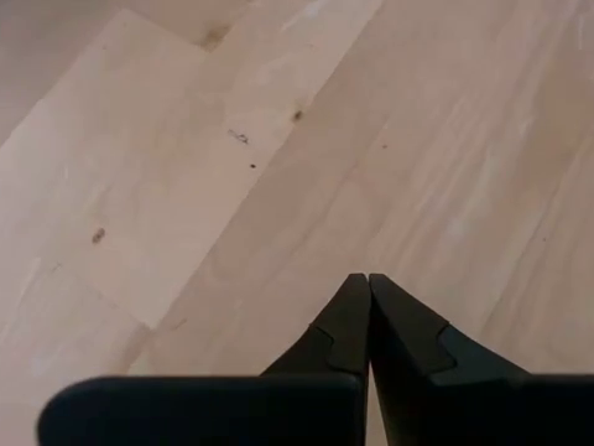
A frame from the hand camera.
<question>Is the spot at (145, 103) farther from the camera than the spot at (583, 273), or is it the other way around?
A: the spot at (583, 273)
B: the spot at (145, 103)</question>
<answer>B: the spot at (145, 103)</answer>
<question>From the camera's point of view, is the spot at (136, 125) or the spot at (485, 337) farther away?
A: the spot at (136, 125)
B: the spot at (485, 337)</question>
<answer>A: the spot at (136, 125)</answer>
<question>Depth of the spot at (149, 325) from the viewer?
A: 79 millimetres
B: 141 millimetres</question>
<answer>B: 141 millimetres</answer>
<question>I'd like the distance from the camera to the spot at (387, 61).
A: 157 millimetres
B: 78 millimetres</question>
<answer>A: 157 millimetres</answer>
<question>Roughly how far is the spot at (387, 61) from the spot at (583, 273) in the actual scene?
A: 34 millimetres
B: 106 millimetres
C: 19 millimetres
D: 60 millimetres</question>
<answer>B: 106 millimetres</answer>
